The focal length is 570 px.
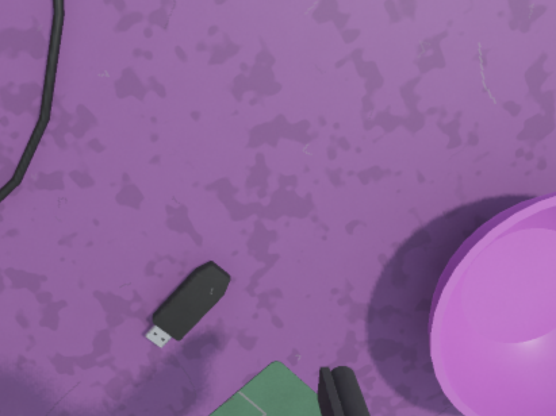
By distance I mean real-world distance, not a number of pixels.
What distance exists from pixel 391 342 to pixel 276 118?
0.10 meters

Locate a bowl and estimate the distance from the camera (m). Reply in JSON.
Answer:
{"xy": [552, 314], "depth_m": 0.222}

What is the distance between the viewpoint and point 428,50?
0.621 feet

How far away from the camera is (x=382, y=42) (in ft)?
0.61

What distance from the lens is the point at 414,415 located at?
0.766ft

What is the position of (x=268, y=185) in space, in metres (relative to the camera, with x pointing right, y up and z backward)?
(-0.003, 0.008, -0.195)

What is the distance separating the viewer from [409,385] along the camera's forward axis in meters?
0.23

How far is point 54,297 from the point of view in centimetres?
19.7

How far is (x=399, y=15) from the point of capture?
185 mm

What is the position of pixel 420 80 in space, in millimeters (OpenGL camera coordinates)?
(46, 41, -192)

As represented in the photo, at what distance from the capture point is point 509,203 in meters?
0.21

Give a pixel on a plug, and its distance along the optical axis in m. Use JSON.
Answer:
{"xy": [188, 303], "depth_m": 0.197}

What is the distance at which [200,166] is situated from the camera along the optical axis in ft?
0.62
